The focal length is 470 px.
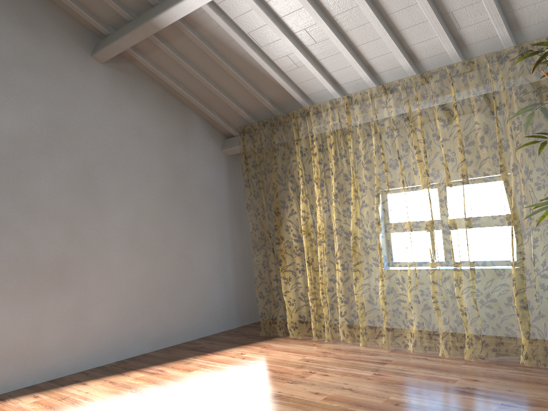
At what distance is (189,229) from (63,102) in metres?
2.02

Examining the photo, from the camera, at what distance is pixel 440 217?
1225 centimetres

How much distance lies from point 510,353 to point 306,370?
7.94 metres

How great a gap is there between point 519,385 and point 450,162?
9286mm

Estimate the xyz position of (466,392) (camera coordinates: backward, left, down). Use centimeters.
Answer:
(-330, -134, 130)

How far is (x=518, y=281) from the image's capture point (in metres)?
15.8

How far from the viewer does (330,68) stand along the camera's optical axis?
4794 millimetres

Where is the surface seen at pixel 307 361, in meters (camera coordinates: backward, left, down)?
(-4.40, -0.31, 1.45)

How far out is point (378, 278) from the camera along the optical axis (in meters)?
13.4

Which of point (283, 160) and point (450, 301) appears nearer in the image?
point (450, 301)

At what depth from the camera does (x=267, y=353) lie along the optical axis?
4810 millimetres

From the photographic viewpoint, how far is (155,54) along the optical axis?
524 cm

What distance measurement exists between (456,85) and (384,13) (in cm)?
841

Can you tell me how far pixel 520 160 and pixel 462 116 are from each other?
2271 mm

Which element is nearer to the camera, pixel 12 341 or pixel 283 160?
pixel 12 341

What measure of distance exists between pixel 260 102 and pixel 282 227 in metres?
19.2

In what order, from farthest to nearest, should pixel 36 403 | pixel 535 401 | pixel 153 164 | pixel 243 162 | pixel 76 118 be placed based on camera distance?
pixel 243 162
pixel 153 164
pixel 76 118
pixel 36 403
pixel 535 401

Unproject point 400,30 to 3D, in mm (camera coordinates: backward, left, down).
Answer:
(-4154, -1103, -1529)

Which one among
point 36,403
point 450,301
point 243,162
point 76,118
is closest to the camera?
point 36,403

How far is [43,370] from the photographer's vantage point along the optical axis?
441 cm

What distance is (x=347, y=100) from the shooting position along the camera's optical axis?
13827 millimetres

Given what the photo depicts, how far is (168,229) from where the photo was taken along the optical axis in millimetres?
5627

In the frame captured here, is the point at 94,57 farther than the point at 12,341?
Yes
